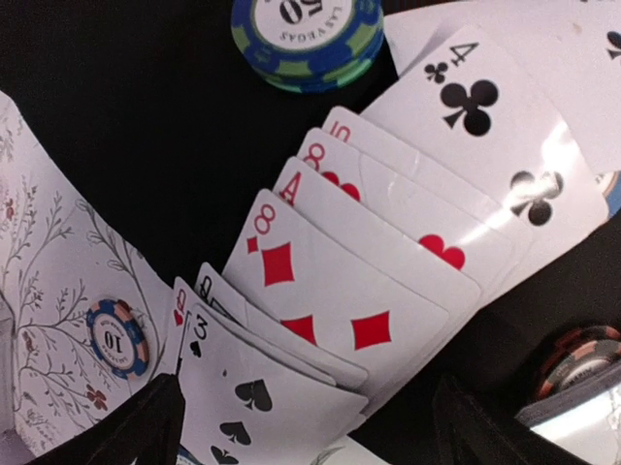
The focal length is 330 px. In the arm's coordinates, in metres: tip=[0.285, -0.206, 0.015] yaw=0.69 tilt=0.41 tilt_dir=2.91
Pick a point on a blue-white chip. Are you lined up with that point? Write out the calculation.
Blue-white chip: at (119, 344)
Going straight down, the gripper lands at: (308, 395)
Gap right in the image ≈ -0.090 m
Gap up in the image ≈ -0.004 m
Image right, in the arm's axes = (cos(yaw), sin(yaw)) = (cos(0.69), sin(0.69)) = (0.771, 0.637)
Image up, in the arm's axes = (-sin(yaw), cos(yaw)) = (-0.637, 0.771)
Move = gap right × image right + gap up × image up = -0.090 × (0.771, 0.637) + (-0.004) × (-0.637, 0.771) = (-0.067, -0.060) m
New position = tip + move = (0.285, -0.206) + (-0.067, -0.060) = (0.218, -0.266) m
Distance to move = √((-0.067)² + (-0.060)²) = 0.090 m
Lined up (within 0.02 m)? 0.090 ≥ 0.02, so no
